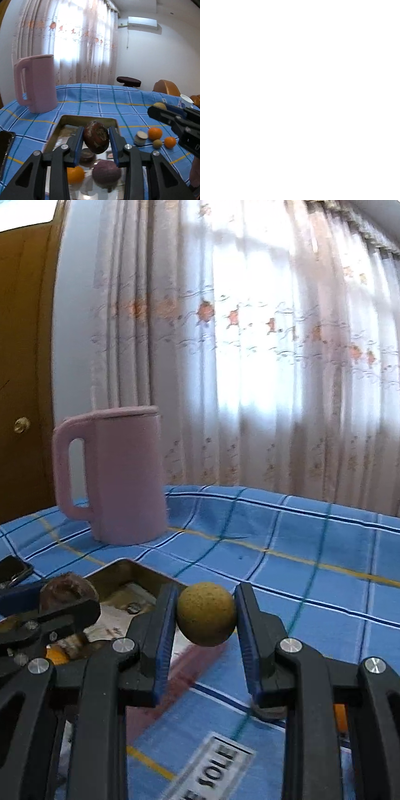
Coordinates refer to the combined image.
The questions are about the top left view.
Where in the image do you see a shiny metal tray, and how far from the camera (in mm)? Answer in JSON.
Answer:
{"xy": [62, 123], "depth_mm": 236}

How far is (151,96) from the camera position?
454 mm

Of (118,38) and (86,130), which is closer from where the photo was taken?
(86,130)

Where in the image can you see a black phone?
(0, 154)

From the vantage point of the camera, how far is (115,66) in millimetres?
2387

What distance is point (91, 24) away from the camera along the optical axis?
3.754 feet

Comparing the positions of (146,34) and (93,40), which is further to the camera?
(146,34)

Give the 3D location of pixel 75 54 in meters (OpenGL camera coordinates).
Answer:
(-0.338, 0.653, -1.200)

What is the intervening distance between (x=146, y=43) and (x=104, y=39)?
1185 mm

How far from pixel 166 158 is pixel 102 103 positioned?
12.71 inches

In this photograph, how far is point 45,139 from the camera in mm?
194

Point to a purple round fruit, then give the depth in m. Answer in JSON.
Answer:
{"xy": [106, 173], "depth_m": 0.106}

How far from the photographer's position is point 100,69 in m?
1.911

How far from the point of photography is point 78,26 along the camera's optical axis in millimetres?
1029

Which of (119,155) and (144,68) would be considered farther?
(144,68)

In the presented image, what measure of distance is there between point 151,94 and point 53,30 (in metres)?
1.088

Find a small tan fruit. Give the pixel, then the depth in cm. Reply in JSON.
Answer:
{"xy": [157, 143], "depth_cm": 19.3}

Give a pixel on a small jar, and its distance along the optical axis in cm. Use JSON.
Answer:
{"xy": [141, 137], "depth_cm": 20.3}

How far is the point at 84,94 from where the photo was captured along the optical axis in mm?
425

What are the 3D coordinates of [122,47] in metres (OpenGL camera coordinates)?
(0.625, 1.463, -2.280)

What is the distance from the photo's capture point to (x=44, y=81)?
285 mm

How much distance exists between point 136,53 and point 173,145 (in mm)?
2561

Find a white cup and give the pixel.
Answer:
(186, 101)
